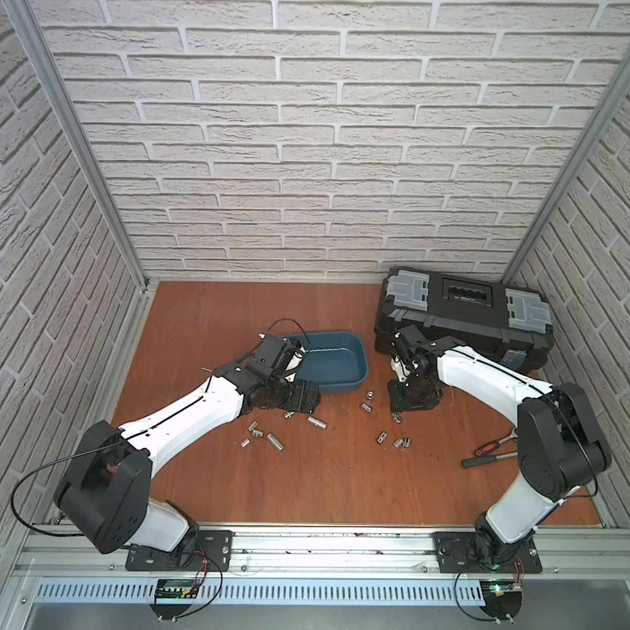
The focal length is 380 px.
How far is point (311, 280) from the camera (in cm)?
126.2
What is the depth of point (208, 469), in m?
0.858
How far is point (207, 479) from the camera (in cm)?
84.6
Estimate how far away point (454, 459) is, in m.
0.879
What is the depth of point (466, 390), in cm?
61.7
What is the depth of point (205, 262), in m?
1.217
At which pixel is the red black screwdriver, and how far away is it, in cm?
(486, 454), 87.6 cm
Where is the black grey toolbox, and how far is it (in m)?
(499, 318), 0.912 m
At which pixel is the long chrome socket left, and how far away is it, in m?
(273, 439), 0.897 m
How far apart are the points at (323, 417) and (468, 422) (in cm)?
35.7
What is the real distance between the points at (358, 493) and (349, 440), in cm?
11.8
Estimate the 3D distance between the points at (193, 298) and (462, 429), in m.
0.847
